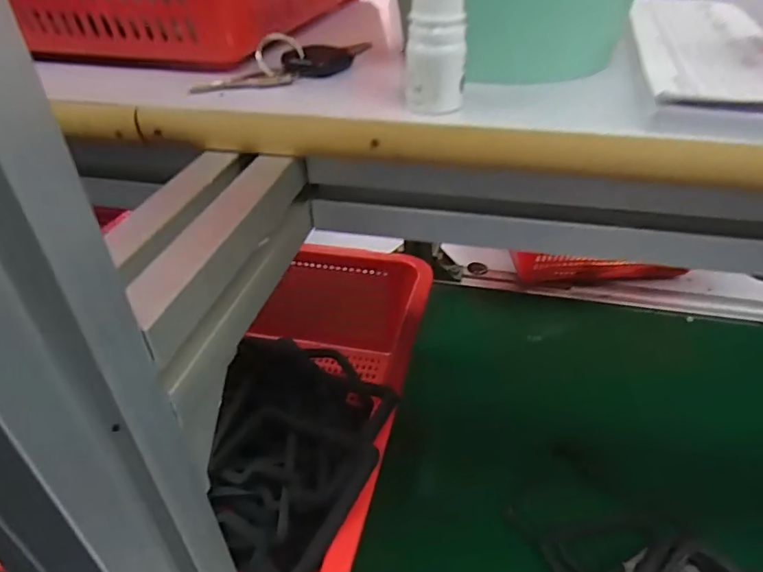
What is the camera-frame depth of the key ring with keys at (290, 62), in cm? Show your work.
Edge pixels: (189, 92), (371, 45)
Actual span across the line of sight ≈ 8.5 cm
Apparent span = √((371 - 189)² + (92 - 45)²) = 188 px
Focal length ≈ 540 px
Depth = focal length · actual span / apparent span = 540 · 8.5 / 188 = 24.4 cm
